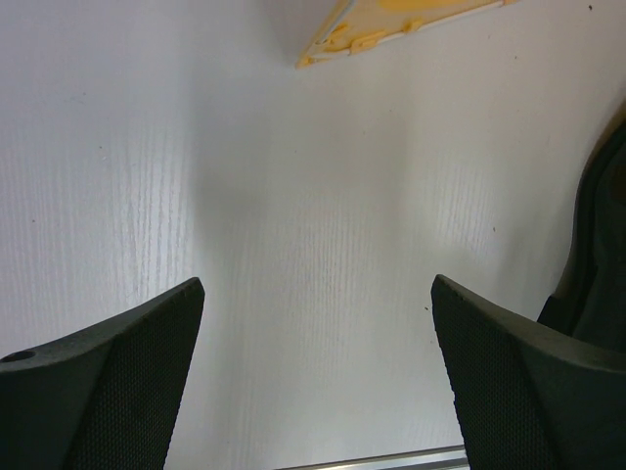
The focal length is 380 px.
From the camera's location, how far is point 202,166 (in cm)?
25.9

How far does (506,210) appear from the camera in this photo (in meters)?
0.325

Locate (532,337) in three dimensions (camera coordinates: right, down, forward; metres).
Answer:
(0.049, 0.023, 0.086)

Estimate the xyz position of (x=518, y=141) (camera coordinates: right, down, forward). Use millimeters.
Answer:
(166, -79, 316)

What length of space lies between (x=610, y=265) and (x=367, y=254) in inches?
8.40

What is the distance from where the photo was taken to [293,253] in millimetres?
285

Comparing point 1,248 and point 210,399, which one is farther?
point 210,399

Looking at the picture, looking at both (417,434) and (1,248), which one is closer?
(1,248)

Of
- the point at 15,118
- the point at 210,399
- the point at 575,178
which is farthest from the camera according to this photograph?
the point at 575,178

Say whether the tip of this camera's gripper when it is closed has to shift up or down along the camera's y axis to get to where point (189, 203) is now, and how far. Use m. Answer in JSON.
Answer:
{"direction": "up", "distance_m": 0.041}

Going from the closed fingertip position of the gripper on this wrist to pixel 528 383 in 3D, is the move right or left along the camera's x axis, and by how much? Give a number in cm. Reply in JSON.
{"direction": "right", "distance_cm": 4.5}

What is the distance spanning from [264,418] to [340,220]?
168mm

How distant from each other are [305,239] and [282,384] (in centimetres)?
11.7

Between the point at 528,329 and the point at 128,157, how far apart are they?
244 mm

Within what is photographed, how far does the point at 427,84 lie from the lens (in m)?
0.288

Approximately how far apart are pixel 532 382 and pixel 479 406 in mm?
31

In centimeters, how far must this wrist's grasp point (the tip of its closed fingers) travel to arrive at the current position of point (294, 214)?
13.6

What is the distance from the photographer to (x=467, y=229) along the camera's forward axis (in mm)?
318

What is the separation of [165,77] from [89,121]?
0.055 m

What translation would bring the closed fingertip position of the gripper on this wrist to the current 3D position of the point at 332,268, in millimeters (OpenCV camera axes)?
(12, 6, 146)

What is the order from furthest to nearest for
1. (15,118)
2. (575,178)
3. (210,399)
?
(575,178)
(210,399)
(15,118)

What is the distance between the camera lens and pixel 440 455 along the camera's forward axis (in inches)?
14.02

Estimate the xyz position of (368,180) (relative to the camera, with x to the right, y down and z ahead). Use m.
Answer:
(0.038, -0.042, 0.290)

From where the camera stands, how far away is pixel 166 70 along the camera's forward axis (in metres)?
0.243

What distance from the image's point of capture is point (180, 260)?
26.6 centimetres

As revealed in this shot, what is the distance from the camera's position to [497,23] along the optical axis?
293mm

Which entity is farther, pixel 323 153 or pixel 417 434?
pixel 417 434
